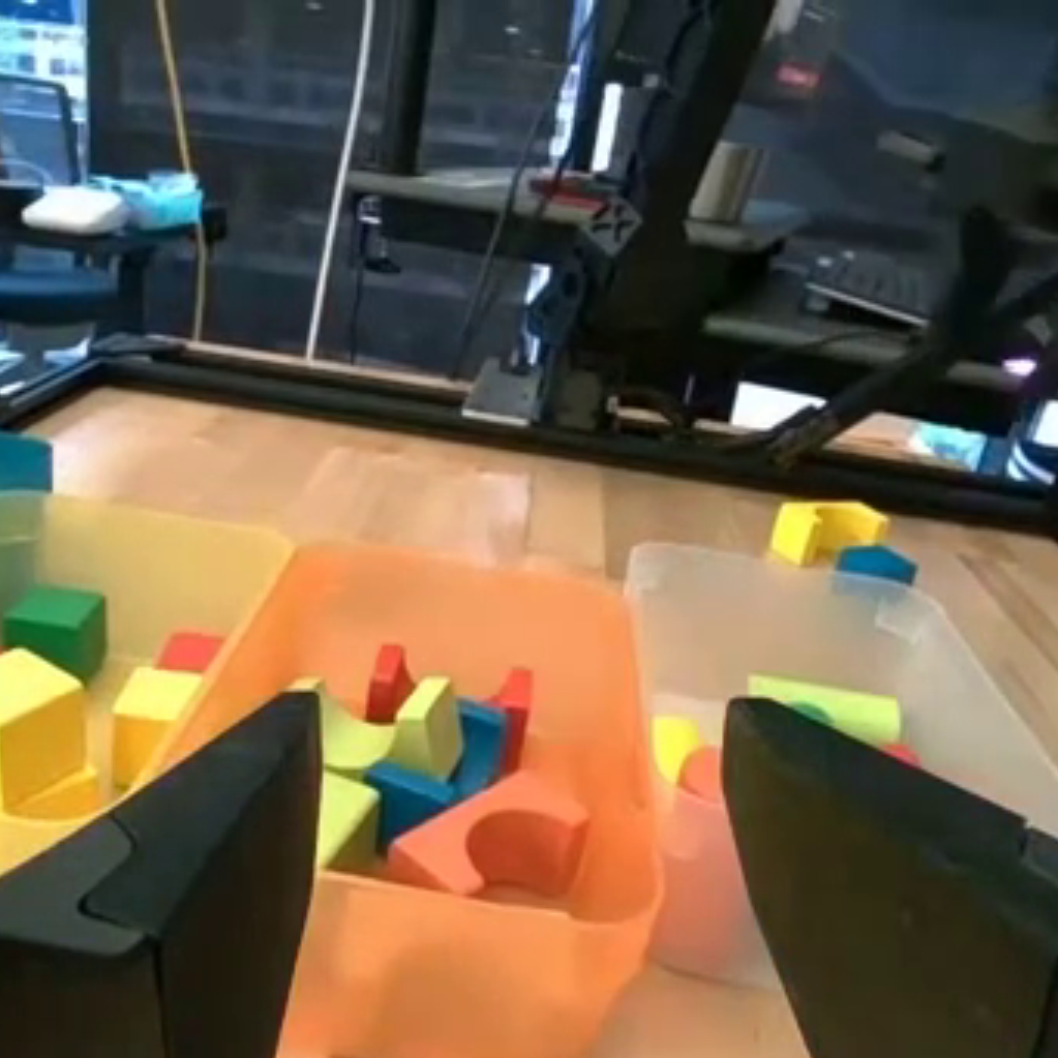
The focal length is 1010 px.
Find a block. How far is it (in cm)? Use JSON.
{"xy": [51, 625], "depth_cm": 37.9}
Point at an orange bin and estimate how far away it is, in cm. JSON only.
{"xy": [457, 991], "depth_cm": 24.1}
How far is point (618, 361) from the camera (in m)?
0.73
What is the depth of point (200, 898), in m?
0.07
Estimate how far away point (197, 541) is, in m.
0.40
